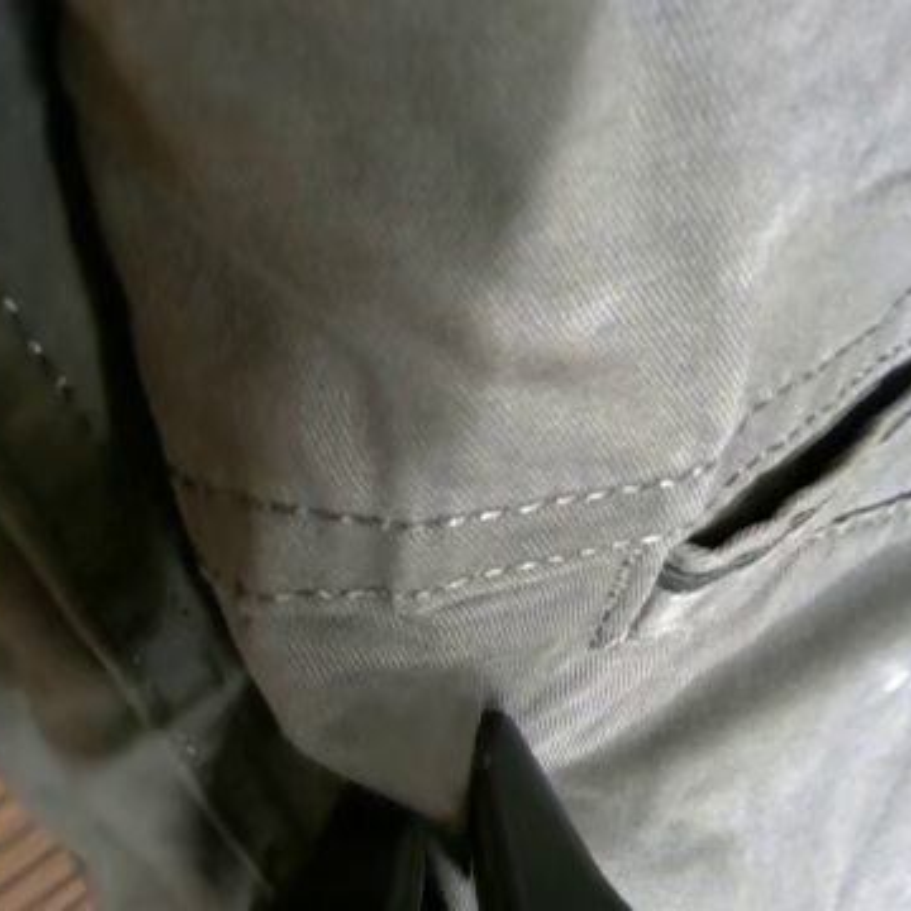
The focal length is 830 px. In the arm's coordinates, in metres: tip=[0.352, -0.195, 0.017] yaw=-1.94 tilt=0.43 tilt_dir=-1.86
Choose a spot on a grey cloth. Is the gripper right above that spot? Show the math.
Grey cloth: at (745, 406)
Going straight down, the gripper lands at: (397, 672)
Offset right in the image ≈ 0.065 m
Offset up in the image ≈ 0.023 m
Image right, in the arm's axes = (cos(yaw), sin(yaw)) = (cos(-1.94), sin(-1.94)) = (-0.361, -0.933)
Image up, in the arm's axes = (-sin(yaw), cos(yaw)) = (0.933, -0.361)
Move = offset right × image right + offset up × image up = 0.065 × (-0.361, -0.933) + 0.023 × (0.933, -0.361) = (-0.002, -0.069) m
New position = tip + move = (0.352, -0.195) + (-0.002, -0.069) = (0.350, -0.264) m
Distance to move = √((-0.002)² + (-0.069)²) = 0.069 m
Lined up (within 0.02 m)? 0.069 ≥ 0.02, so no
